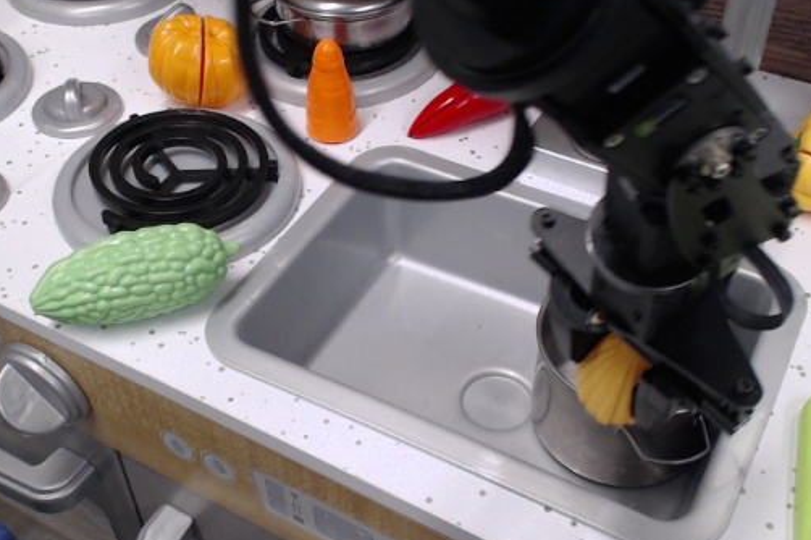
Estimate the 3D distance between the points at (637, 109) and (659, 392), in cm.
15.1
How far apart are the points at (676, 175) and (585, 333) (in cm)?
15.6
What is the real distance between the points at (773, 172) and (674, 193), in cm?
4.2
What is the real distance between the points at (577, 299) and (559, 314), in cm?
1.0
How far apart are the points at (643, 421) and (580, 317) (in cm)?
4.8
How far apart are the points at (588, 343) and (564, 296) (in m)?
0.045
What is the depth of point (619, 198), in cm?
28.5
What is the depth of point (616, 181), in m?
0.283
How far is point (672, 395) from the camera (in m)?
0.339
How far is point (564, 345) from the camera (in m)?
0.391
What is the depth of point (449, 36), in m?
0.186
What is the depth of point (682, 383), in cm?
34.0
